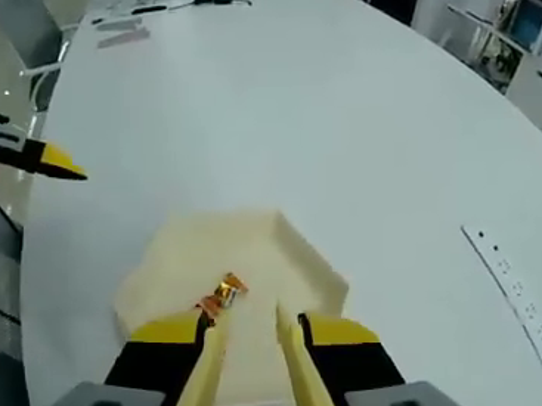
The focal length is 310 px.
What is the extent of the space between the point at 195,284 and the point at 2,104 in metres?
2.736

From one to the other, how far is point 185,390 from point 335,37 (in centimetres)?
92.2

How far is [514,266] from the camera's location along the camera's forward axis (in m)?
0.361

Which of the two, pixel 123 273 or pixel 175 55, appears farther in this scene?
pixel 175 55

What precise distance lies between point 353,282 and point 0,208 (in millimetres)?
448

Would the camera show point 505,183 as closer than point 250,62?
Yes

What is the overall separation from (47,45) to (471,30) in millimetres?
3523

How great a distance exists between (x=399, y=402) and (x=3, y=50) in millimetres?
4061

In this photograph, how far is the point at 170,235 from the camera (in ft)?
1.040

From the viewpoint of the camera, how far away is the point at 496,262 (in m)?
0.364

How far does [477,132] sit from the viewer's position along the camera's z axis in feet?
1.887

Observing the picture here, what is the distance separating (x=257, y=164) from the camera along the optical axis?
434mm

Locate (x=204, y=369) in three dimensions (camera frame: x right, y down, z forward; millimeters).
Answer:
(-17, 44, 73)

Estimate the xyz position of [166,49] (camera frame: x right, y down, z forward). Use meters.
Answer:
(-0.247, -0.362, 0.646)

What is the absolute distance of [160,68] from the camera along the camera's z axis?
1.916 feet

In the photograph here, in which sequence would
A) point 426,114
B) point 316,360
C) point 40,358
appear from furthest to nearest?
point 426,114, point 40,358, point 316,360

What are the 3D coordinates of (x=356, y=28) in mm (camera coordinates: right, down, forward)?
(287, -562, 878)

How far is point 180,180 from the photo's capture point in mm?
400

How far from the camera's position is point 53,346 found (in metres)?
0.240

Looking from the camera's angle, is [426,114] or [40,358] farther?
[426,114]

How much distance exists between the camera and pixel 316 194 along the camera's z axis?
0.412 meters

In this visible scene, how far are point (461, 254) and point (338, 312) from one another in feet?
0.714

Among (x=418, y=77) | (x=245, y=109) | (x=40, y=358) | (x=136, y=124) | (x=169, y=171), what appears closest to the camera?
(x=40, y=358)
